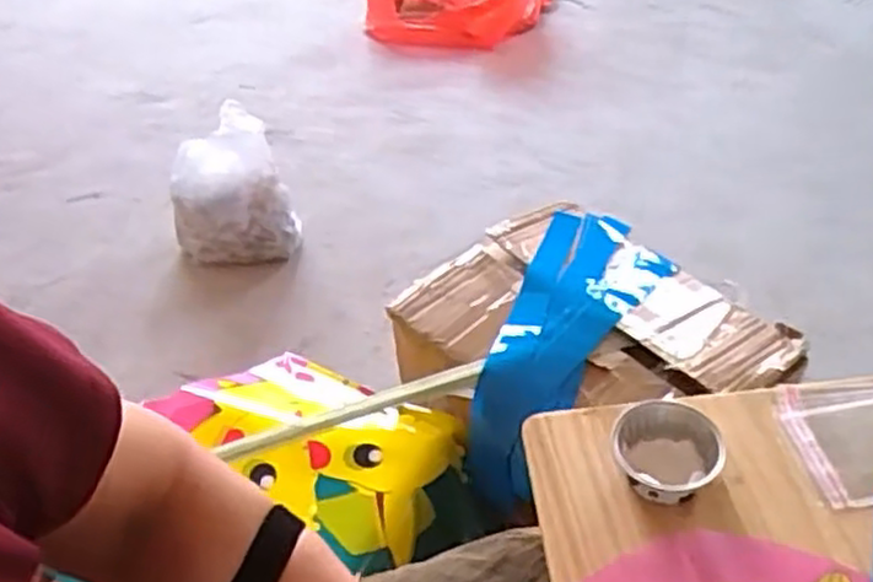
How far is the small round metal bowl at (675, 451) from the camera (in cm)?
67.4
